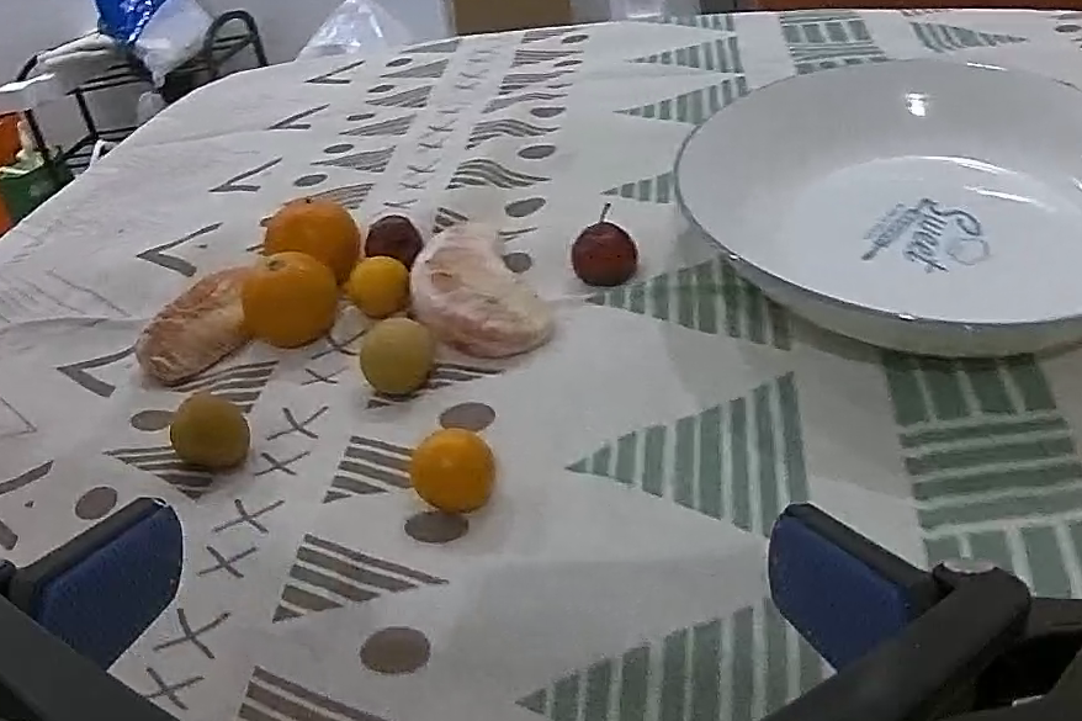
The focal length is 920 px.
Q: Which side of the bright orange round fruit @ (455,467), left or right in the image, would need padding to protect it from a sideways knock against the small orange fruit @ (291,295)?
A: left
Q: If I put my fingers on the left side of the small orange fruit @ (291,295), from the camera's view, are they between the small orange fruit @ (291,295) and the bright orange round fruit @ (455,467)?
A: no
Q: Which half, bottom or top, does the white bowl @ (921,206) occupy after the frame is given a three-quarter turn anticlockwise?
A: bottom
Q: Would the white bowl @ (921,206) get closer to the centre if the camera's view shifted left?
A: no
